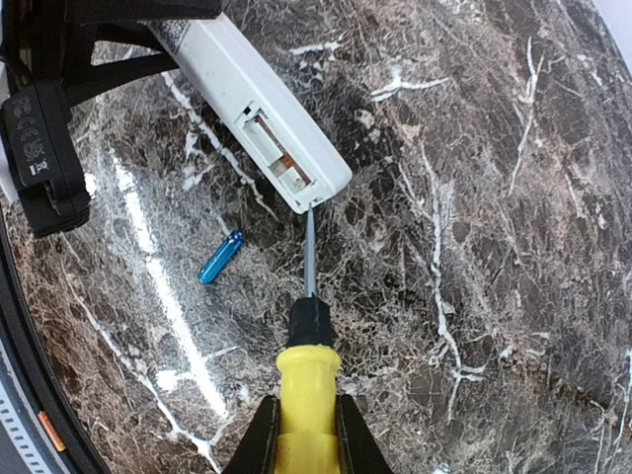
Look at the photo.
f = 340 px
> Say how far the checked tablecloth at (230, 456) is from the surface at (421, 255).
This photo doesn't show any checked tablecloth.
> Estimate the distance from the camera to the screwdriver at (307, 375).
85 mm.
